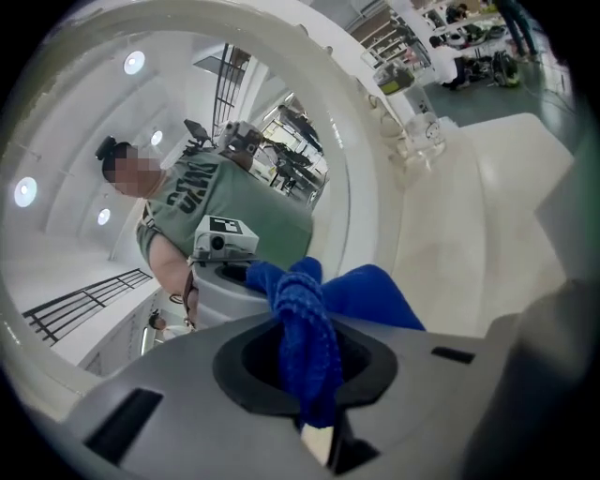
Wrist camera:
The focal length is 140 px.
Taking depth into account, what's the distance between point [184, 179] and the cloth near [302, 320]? 24.4 inches
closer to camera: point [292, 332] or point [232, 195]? point [292, 332]
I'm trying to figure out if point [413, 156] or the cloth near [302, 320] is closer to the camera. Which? the cloth near [302, 320]
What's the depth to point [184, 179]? 16.7 inches
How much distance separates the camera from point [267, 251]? 18.7 inches
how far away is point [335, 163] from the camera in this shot 6.4 inches
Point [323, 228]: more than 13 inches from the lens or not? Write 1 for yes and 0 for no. 1
